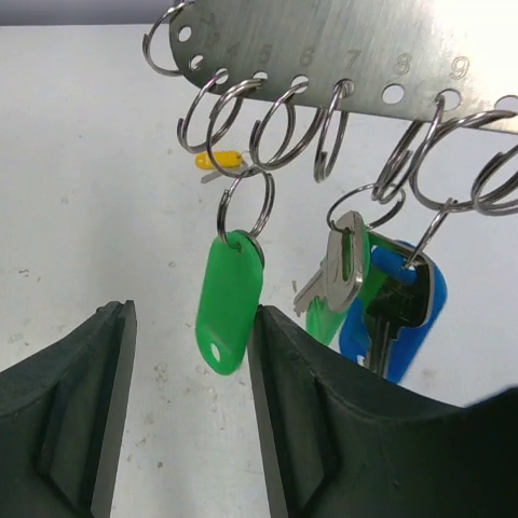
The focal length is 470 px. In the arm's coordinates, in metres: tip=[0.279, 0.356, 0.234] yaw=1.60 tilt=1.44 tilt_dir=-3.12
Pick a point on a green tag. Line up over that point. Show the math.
Green tag: at (232, 281)
Spot straight below the gripper: (179, 452)
Error right in the image: about 0.011 m
Error up in the image: about 0.003 m
Image right, in the arm's axes = (cos(yaw), sin(yaw)) = (cos(1.60), sin(1.60)) = (-0.029, 1.000)
Image up, in the arm's axes = (-sin(yaw), cos(yaw)) = (-1.000, -0.029)
Move = error right * image right + error up * image up = 0.011 * (-0.029, 1.000) + 0.003 * (-1.000, -0.029) = (-0.003, 0.011) m
Goal = tip + move = (0.279, 0.356) + (-0.003, 0.011) = (0.276, 0.367) m
Length of the move = sqrt((-0.003)^2 + 0.011^2) = 0.011 m
Lined up before the move (within 0.02 m)? 0.011 < 0.02, so yes
